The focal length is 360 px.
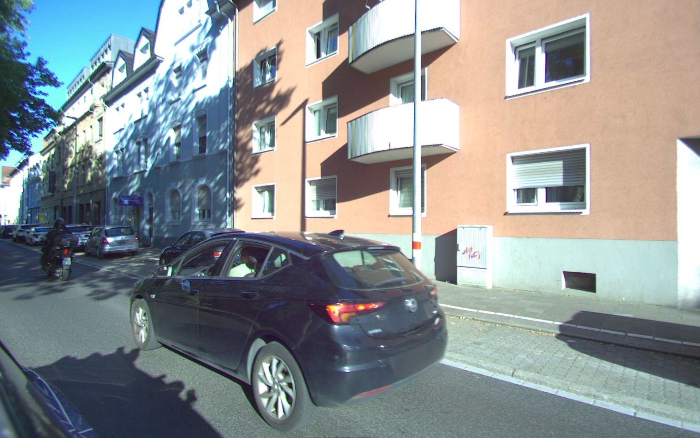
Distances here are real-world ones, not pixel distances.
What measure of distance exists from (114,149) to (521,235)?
30.4 meters

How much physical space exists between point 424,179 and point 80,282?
9.83 metres

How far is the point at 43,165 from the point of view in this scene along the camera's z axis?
51101 millimetres

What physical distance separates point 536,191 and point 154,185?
21909 mm

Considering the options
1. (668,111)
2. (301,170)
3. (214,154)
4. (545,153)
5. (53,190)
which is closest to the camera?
(668,111)

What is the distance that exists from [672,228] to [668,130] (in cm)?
171

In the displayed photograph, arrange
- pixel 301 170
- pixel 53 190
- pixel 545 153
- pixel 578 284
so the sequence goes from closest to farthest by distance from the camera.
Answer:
pixel 578 284 < pixel 545 153 < pixel 301 170 < pixel 53 190

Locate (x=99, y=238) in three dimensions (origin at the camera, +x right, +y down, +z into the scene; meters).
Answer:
(-11.16, 0.93, 16.59)

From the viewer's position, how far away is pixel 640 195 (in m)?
6.79

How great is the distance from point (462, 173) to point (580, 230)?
287cm

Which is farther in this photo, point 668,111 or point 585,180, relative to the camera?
point 585,180

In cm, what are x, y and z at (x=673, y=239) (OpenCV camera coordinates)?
(588, 38, 650)

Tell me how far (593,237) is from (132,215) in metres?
28.6

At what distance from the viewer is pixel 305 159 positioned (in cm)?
1316

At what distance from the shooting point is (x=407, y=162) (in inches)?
403

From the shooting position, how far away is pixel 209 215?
63.5 ft

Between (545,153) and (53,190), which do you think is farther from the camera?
(53,190)

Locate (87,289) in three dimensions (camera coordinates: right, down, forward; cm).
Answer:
(-617, 167, 873)

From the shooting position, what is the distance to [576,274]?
7725 mm

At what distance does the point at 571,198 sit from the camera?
312 inches

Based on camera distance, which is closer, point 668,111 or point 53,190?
point 668,111

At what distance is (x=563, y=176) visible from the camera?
7.84 m

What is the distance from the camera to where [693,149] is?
6477mm
